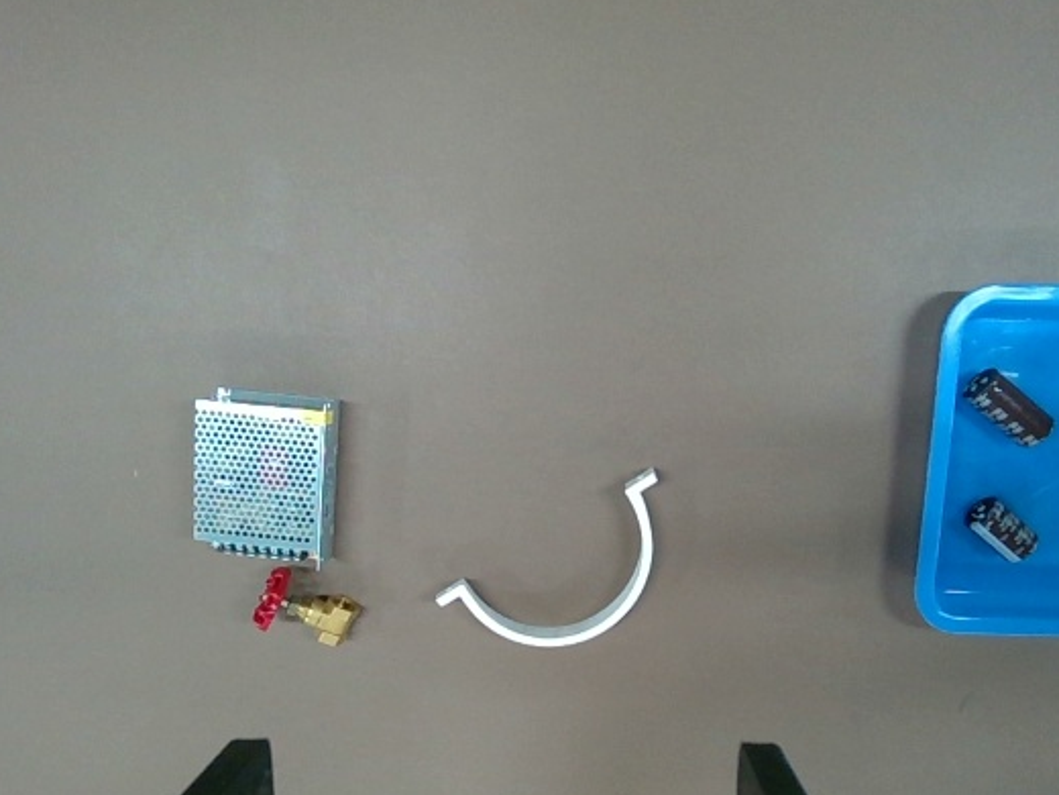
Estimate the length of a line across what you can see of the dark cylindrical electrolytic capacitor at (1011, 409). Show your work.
Physical span ≈ 6.6 cm
Endpoints: (974, 377), (1043, 437)
Span in the image = √((1043 - 974)² + (437 - 377)²) = 91 px
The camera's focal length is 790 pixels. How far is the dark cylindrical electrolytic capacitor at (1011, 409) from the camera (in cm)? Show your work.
Distance from the camera = focal length · physical span / span in the image = 790 · 6.6 / 91 = 57.3 cm
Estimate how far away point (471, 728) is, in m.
0.669
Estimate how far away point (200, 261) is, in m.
0.602
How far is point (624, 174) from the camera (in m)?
0.583
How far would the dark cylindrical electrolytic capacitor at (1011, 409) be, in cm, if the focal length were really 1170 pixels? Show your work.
Distance from the camera = focal length · physical span / span in the image = 1170 · 6.6 / 91 = 84.9 cm
